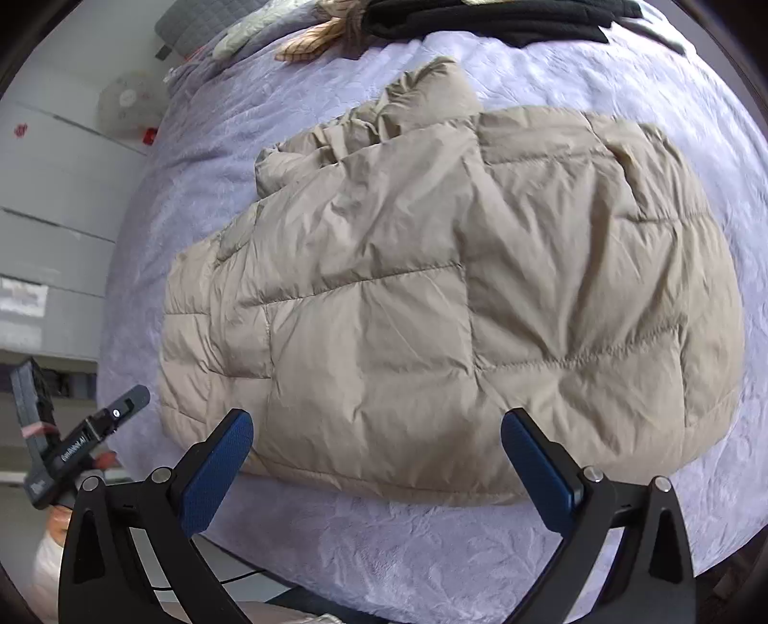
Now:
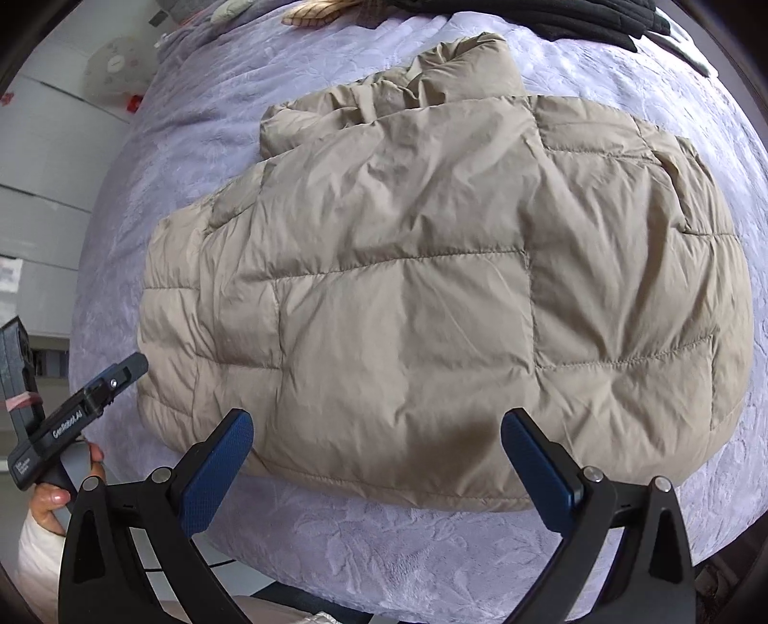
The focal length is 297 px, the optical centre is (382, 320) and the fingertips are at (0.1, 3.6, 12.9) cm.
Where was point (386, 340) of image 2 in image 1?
[345, 350]
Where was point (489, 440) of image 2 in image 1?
[431, 435]
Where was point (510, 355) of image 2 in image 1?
[449, 359]
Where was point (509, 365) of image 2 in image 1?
[448, 367]
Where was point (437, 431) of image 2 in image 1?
[387, 426]
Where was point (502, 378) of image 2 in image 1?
[442, 379]
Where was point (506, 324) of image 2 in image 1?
[443, 332]
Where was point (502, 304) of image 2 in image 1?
[439, 314]
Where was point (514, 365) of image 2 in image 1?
[453, 367]
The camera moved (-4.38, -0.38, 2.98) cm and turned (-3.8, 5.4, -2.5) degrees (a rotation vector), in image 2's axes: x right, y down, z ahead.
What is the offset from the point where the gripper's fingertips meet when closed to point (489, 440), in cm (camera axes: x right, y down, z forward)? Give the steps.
In image 1: (431, 435)
Lens distortion: too large to triangulate
Estimated depth ≈ 12.0 cm
Right of the camera ≈ 4.8 cm
Down from the camera ≈ 5.4 cm
From the fingertips = (right, down, depth) − fingertips = (4.8, 5.4, 12.0) − (0.1, 3.6, 12.9) = (4.7, 1.8, -0.9) cm
Between the fingers? maybe
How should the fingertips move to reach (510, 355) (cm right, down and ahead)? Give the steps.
In image 1: (449, 359)
Lens distortion: too large to triangulate
Estimated depth ≈ 12.1 cm
Right of the camera ≈ 5.6 cm
Down from the camera ≈ 1.5 cm
From the fingertips = (right, down, depth) − fingertips = (5.6, 1.5, 12.1) − (0.1, 3.6, 12.9) = (5.5, -2.1, -0.8) cm
Between the fingers? no
